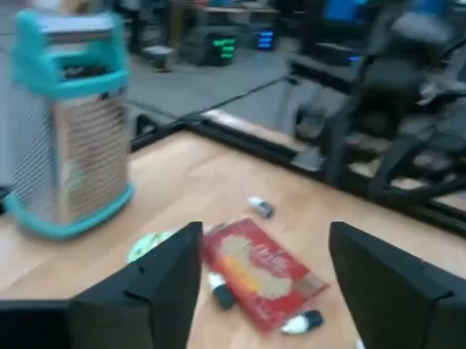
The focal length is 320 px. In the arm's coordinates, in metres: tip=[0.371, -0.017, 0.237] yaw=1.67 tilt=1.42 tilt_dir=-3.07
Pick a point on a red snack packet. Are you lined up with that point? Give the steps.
Red snack packet: pixel (274, 284)
Going straight down, the gripper lands: below the picture
Offset right in the picture ≈ 0.081 m
Offset up in the picture ≈ 0.189 m
Picture right, in the arm's axes = (cos(yaw), sin(yaw)) = (cos(1.67), sin(1.67)) = (-0.099, 0.995)
Picture up, in the arm's axes = (-sin(yaw), cos(yaw)) = (-0.995, -0.099)
Move = offset right × picture right + offset up × picture up = 0.081 × (-0.099, 0.995) + 0.189 × (-0.995, -0.099) = (-0.196, 0.062) m
New position = tip + move = (0.371, -0.017) + (-0.196, 0.062) = (0.175, 0.045) m
Distance to move = √((-0.196)² + 0.062²) = 0.206 m
Lined up (within 0.02 m)? 0.206 ≥ 0.02, so no
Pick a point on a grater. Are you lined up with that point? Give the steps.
Grater: pixel (73, 189)
Going straight down, the gripper lands: below the picture
Offset right in the picture ≈ -0.178 m
Offset up in the picture ≈ 0.233 m
Picture right, in the arm's axes = (cos(yaw), sin(yaw)) = (cos(1.67), sin(1.67)) = (-0.099, 0.995)
Picture up, in the arm's axes = (-sin(yaw), cos(yaw)) = (-0.995, -0.099)
Move = offset right × picture right + offset up × picture up = -0.178 × (-0.099, 0.995) + 0.233 × (-0.995, -0.099) = (-0.214, -0.200) m
New position = tip + move = (0.371, -0.017) + (-0.214, -0.200) = (0.157, -0.217) m
Distance to move = √((-0.214)² + (-0.200)²) = 0.293 m
Lined up (within 0.02 m)? 0.293 ≥ 0.02, so no
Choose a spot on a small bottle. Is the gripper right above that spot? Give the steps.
Small bottle: pixel (265, 208)
Going straight down, the gripper lands: below the picture
Offset right in the picture ≈ 0.081 m
Offset up in the picture ≈ 0.347 m
Picture right, in the arm's axes = (cos(yaw), sin(yaw)) = (cos(1.67), sin(1.67)) = (-0.099, 0.995)
Picture up, in the arm's axes = (-sin(yaw), cos(yaw)) = (-0.995, -0.099)
Move = offset right × picture right + offset up × picture up = 0.081 × (-0.099, 0.995) + 0.347 × (-0.995, -0.099) = (-0.353, 0.046) m
New position = tip + move = (0.371, -0.017) + (-0.353, 0.046) = (0.018, 0.029) m
Distance to move = √((-0.353)² + 0.046²) = 0.356 m
Lined up (within 0.02 m)? 0.356 ≥ 0.02, so no
